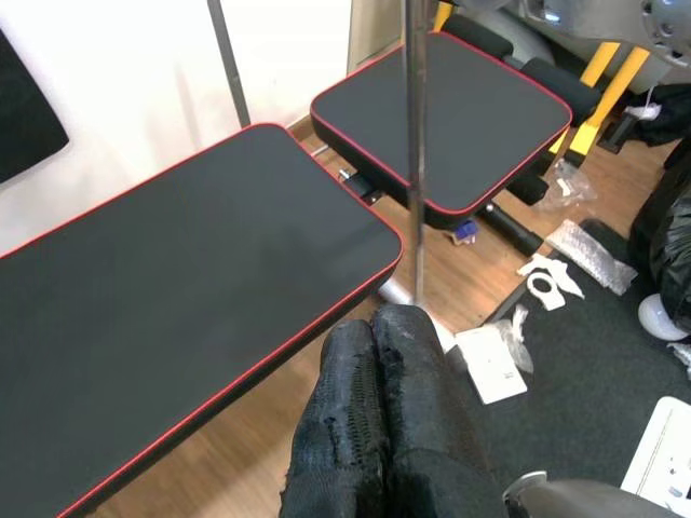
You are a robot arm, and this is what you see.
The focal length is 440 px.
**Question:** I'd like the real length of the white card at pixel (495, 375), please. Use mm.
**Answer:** 140

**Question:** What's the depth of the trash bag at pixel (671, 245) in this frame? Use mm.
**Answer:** 835

